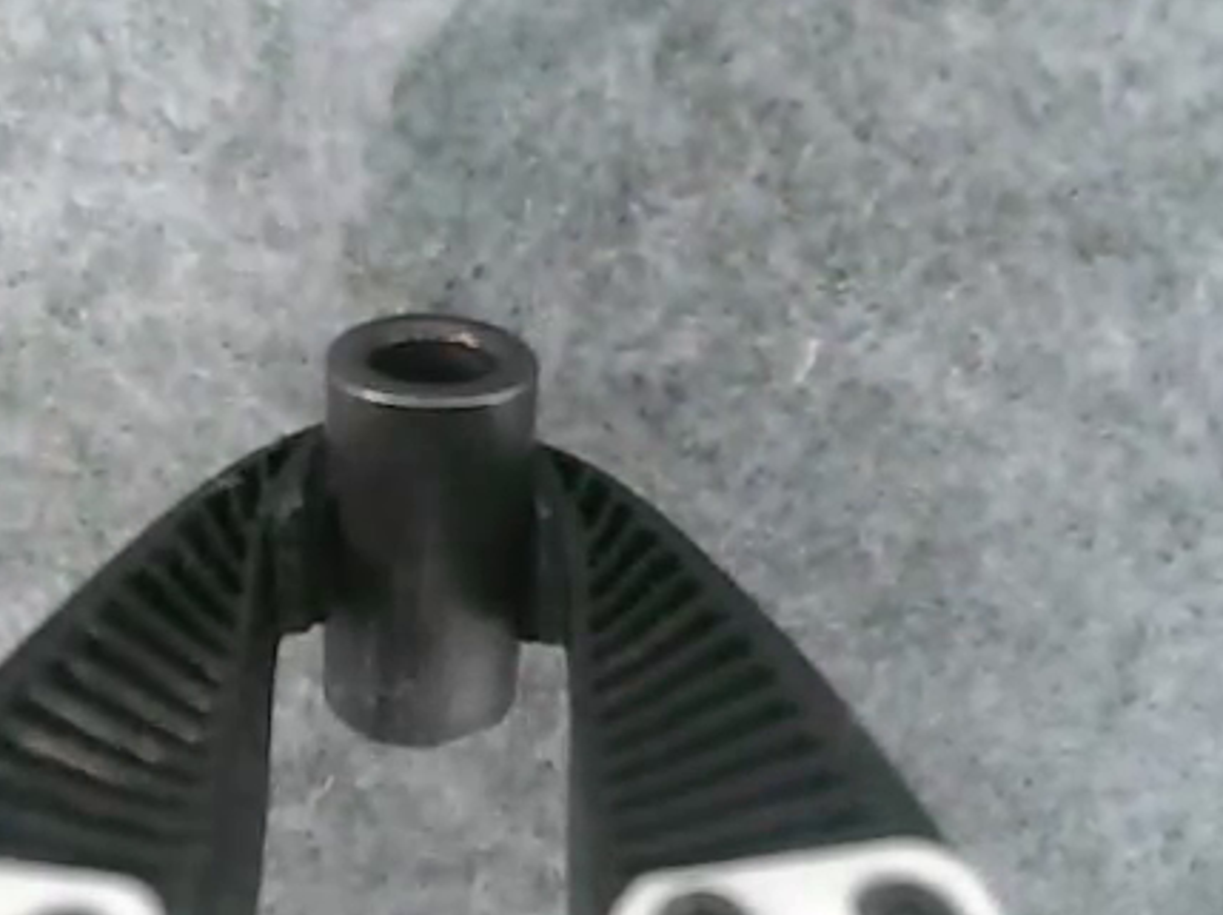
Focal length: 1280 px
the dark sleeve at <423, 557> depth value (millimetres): 112
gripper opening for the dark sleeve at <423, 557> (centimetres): 1.9
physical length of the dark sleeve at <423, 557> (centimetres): 3.9
